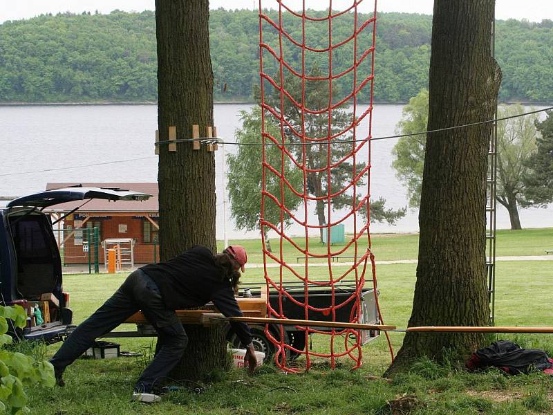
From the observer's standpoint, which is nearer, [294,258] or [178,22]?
[178,22]

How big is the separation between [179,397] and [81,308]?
20021 mm

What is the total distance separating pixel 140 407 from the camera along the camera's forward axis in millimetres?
11494

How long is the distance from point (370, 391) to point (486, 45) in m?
3.80

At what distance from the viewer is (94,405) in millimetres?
11339

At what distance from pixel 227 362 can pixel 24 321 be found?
731 cm

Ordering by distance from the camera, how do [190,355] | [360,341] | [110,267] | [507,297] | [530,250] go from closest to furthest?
[190,355]
[360,341]
[507,297]
[110,267]
[530,250]

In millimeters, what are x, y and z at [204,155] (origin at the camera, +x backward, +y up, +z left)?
(-13545, 448, 614)

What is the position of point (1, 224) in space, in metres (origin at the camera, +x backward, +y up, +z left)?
(-17.42, -0.19, 3.03)

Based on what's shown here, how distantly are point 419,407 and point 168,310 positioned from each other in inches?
103

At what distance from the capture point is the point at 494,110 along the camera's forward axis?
1457 centimetres

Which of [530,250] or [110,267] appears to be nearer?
[110,267]

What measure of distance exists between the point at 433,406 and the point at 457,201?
134 inches

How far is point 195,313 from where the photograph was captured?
1317 cm

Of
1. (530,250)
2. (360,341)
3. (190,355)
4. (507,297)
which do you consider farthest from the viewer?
(530,250)

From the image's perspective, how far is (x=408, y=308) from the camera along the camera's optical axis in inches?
1249

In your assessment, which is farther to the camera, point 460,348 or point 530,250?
point 530,250

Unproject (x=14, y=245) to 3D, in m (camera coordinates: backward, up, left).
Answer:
(-18.50, -0.44, 3.07)

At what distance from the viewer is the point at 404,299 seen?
35027 millimetres

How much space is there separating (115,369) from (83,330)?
10.5 feet

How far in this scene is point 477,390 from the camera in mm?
12069

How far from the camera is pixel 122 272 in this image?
6156 cm

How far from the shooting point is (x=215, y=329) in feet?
44.5
